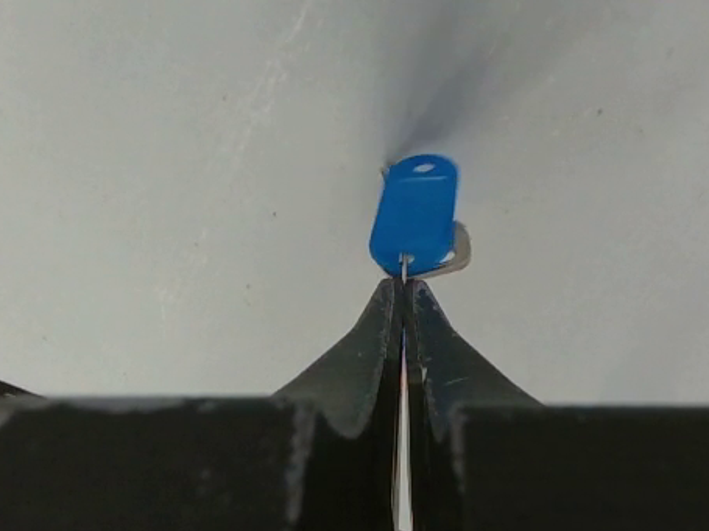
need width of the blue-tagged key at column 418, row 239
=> ~1.0 inches
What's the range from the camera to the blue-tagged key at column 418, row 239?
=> ~6.8 inches
